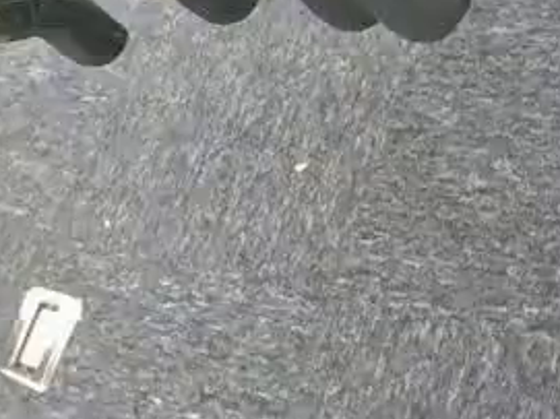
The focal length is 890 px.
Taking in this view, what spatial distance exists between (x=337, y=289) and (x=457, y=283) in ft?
0.361

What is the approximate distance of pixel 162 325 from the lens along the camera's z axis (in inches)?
33.81

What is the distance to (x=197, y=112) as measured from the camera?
3.142 feet

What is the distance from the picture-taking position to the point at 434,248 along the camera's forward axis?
69.9 centimetres

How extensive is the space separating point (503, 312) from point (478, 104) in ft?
0.605

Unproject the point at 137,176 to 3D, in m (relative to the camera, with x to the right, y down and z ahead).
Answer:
(-0.159, -0.036, 0.980)

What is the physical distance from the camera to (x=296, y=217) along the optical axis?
2.636ft

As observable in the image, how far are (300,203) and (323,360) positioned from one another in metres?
0.156

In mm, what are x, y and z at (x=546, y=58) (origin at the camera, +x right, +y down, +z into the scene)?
(208, -117, 709)

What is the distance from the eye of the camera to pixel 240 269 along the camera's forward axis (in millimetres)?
821

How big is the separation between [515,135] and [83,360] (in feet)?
1.606

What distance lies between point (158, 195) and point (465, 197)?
1.196 ft

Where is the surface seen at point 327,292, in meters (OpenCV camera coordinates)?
(0.039, 0.070, 0.749)

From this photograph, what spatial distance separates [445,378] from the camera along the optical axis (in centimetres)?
64.7

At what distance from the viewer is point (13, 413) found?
0.947m

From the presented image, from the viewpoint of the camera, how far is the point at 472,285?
0.666 m

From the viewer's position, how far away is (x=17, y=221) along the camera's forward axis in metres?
1.099

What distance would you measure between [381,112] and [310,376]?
242 millimetres
